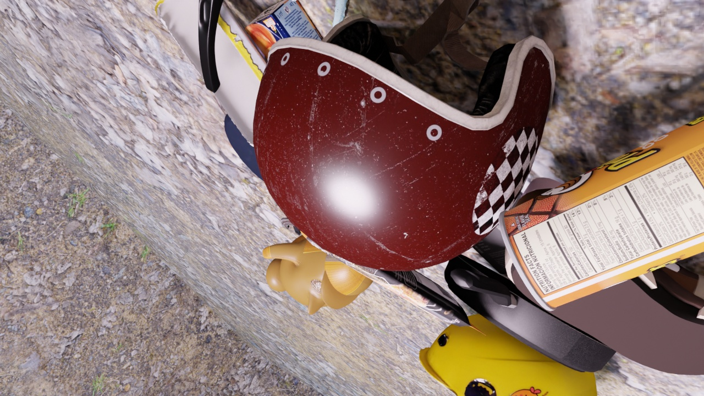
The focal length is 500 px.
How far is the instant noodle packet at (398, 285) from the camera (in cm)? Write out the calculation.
Endpoints: (302, 233), (465, 326)
True size ≈ 20.7 cm
Apparent size = √((465 - 302)² + (326 - 233)²) = 188 px
Distance = focal length × true size / apparent size = 500 × 20.7 / 188 = 55.1 cm
